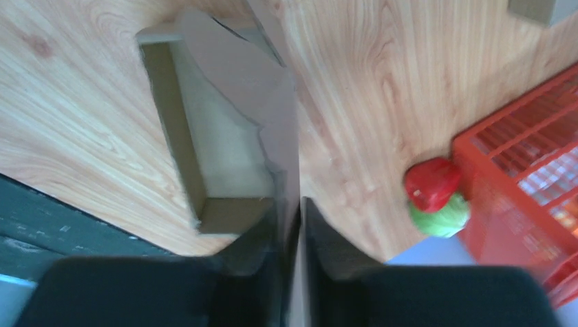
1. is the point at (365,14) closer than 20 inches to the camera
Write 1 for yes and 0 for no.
1
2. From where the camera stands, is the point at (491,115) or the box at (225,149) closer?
the box at (225,149)
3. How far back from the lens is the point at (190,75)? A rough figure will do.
10 inches
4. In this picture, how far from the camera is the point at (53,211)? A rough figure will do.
12 inches
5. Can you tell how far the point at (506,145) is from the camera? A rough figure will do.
17 inches
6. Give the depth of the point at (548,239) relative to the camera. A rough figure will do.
13 inches
